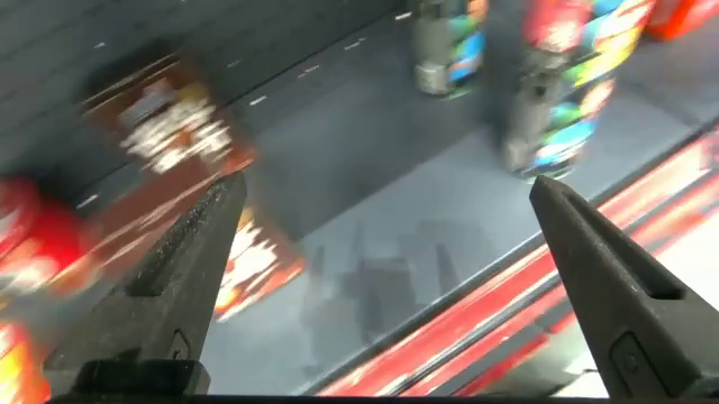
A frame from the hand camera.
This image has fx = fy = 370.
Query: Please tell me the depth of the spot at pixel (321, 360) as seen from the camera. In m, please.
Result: I'd say 0.306 m.
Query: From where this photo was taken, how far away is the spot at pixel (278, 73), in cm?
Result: I'd say 41.3 cm.
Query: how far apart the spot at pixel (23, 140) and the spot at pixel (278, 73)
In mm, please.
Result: Estimated: 246 mm.
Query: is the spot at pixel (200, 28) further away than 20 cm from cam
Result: Yes
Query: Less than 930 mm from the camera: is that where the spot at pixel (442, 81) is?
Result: Yes
